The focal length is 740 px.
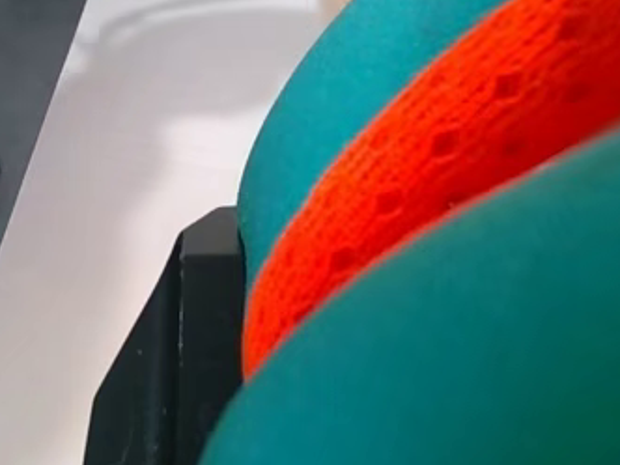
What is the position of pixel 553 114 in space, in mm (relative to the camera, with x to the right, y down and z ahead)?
(20, -10, 64)

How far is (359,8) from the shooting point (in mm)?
70

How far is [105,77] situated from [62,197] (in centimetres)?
8.7

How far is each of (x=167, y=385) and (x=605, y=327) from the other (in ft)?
0.120

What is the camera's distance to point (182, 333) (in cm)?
6.9

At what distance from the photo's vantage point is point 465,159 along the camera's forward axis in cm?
6.5

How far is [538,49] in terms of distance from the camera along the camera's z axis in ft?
0.202

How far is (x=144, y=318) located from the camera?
73 millimetres

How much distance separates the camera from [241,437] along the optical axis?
0.210ft

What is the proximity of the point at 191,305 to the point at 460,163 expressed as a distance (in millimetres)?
28

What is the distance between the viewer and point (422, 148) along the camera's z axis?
6.5 centimetres

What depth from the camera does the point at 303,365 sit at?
0.207 ft

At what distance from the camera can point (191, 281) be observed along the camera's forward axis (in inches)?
2.88

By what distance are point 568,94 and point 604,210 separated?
1.1cm

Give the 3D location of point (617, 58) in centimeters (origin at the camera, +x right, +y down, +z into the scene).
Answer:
(2.5, -1.4, 6.3)

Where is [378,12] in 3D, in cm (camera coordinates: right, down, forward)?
(0.6, -2.0, 6.7)
